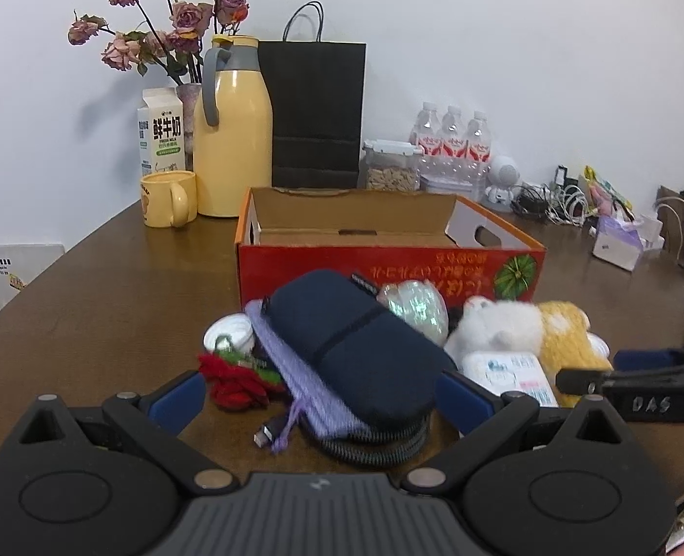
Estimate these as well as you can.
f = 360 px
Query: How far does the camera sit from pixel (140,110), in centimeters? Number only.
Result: 56.6
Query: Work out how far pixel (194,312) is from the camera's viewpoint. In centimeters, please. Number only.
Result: 32.9
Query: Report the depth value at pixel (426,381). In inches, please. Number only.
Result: 8.3
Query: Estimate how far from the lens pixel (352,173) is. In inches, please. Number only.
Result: 27.8
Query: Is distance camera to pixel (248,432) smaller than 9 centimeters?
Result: No.
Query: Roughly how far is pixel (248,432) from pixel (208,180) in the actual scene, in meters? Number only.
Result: 0.459
